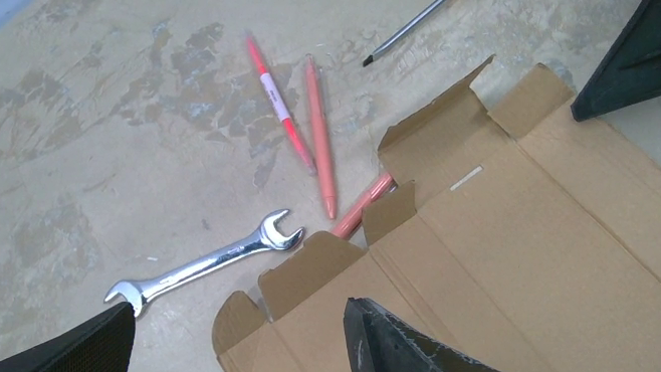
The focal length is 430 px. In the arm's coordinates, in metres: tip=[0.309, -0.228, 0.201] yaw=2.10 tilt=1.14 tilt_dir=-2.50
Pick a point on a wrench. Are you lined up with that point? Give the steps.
Wrench: pixel (139, 291)
Going straight down, the gripper lands at: (312, 335)
Error right in the image ≈ -0.141 m
Error up in the image ≈ 0.037 m
Image right, in the arm's axes = (cos(yaw), sin(yaw)) = (cos(2.10), sin(2.10)) = (-0.505, 0.863)
Image up, in the arm's axes = (-sin(yaw), cos(yaw)) = (-0.863, -0.505)
Move = error right × image right + error up × image up = -0.141 × (-0.505, 0.863) + 0.037 × (-0.863, -0.505) = (0.039, -0.140) m
Goal = tip + move = (0.309, -0.228) + (0.039, -0.140) = (0.348, -0.368) m
Distance to move = √(0.039² + (-0.140)²) = 0.145 m
Lined up (within 0.02 m)? 0.145 ≥ 0.02, so no
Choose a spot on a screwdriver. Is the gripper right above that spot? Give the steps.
Screwdriver: pixel (394, 39)
Going straight down, the gripper lands at: (312, 335)
Error right in the image ≈ 0.077 m
Error up in the image ≈ 0.237 m
Image right, in the arm's axes = (cos(yaw), sin(yaw)) = (cos(2.10), sin(2.10)) = (-0.505, 0.863)
Image up, in the arm's axes = (-sin(yaw), cos(yaw)) = (-0.863, -0.505)
Move = error right × image right + error up × image up = 0.077 × (-0.505, 0.863) + 0.237 × (-0.863, -0.505) = (-0.243, -0.053) m
Goal = tip + move = (0.309, -0.228) + (-0.243, -0.053) = (0.066, -0.281) m
Distance to move = √((-0.243)² + (-0.053)²) = 0.249 m
Lined up (within 0.02 m)? 0.249 ≥ 0.02, so no
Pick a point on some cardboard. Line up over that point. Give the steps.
Cardboard: pixel (523, 258)
Going straight down, the gripper lands at: (312, 335)
Error right in the image ≈ 0.153 m
Error up in the image ≈ 0.051 m
Image right, in the arm's axes = (cos(yaw), sin(yaw)) = (cos(2.10), sin(2.10)) = (-0.505, 0.863)
Image up, in the arm's axes = (-sin(yaw), cos(yaw)) = (-0.863, -0.505)
Move = error right × image right + error up × image up = 0.153 × (-0.505, 0.863) + 0.051 × (-0.863, -0.505) = (-0.121, 0.106) m
Goal = tip + move = (0.309, -0.228) + (-0.121, 0.106) = (0.188, -0.122) m
Distance to move = √((-0.121)² + 0.106²) = 0.161 m
Already lined up (within 0.02 m)? 0.161 ≥ 0.02, so no
